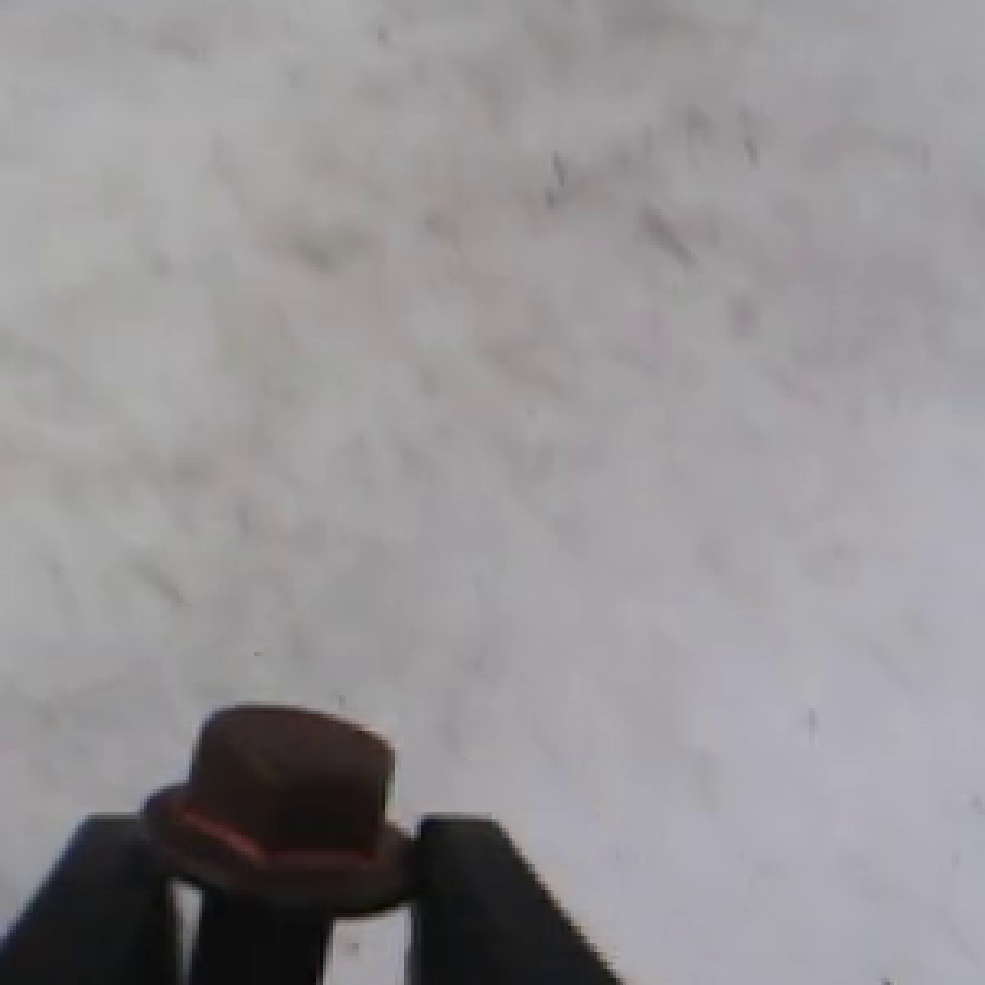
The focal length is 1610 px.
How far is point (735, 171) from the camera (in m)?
0.35
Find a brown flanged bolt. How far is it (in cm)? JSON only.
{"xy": [278, 826], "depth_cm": 10.7}
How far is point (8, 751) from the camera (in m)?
0.26
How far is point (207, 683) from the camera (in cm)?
27.0
